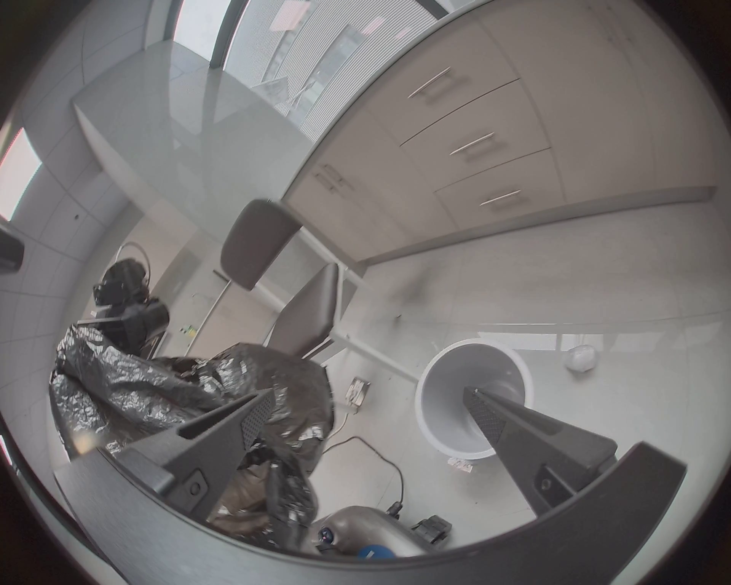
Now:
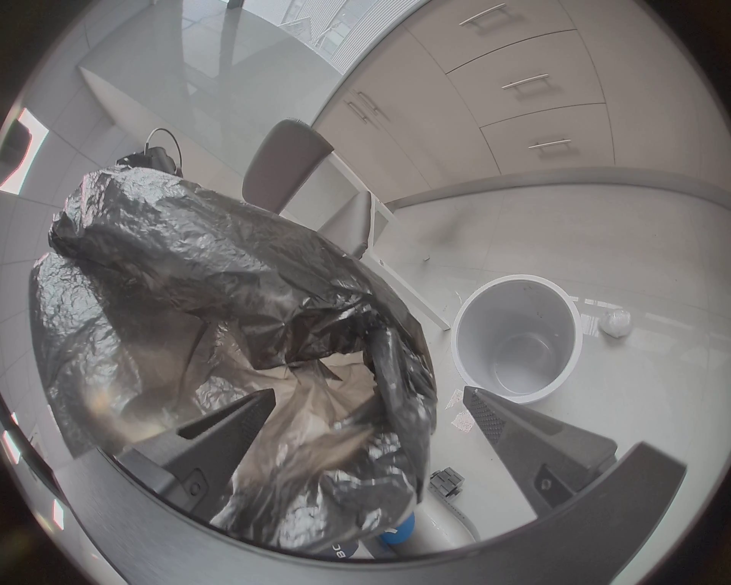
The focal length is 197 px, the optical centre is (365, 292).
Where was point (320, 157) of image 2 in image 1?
[290, 234]
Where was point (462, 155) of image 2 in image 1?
[421, 217]
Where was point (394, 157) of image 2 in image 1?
[361, 222]
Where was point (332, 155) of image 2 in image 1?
[301, 231]
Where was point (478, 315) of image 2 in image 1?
[440, 377]
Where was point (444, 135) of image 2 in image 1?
[403, 200]
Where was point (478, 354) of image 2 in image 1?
[447, 410]
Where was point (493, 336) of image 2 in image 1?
[460, 391]
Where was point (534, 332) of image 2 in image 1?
[500, 380]
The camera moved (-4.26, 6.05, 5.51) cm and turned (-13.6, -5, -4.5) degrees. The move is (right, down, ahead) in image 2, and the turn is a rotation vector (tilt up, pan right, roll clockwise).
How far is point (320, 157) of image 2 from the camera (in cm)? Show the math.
Same point in image 1: (290, 234)
Lens distortion: too large to triangulate
Depth by eye ≈ 55.9 cm
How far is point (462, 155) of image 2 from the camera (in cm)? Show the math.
Same point in image 1: (421, 217)
Lens distortion: too large to triangulate
Depth by eye ≈ 66.6 cm
